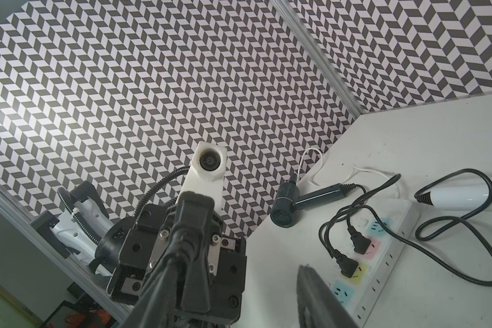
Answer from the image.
what sideways move puts the gripper in line with the white power strip at 376,250?
right by 22.1 centimetres

fingertips to the white power strip at 376,250, forward component along the gripper's pointing direction only?
17.9 centimetres

